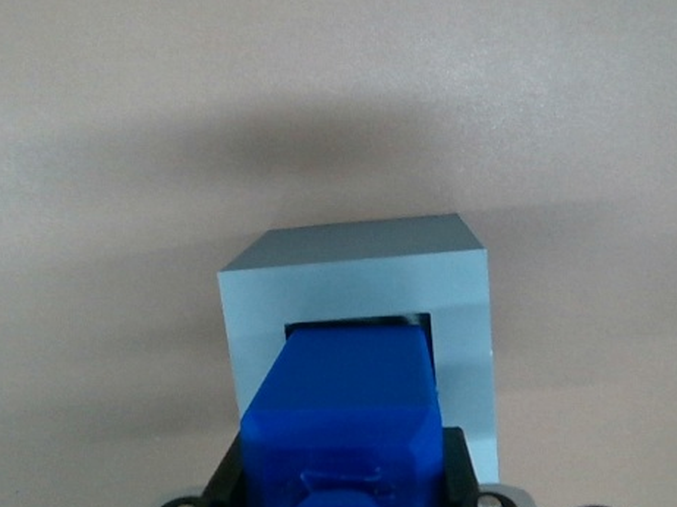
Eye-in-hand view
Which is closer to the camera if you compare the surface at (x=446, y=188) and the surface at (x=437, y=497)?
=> the surface at (x=437, y=497)
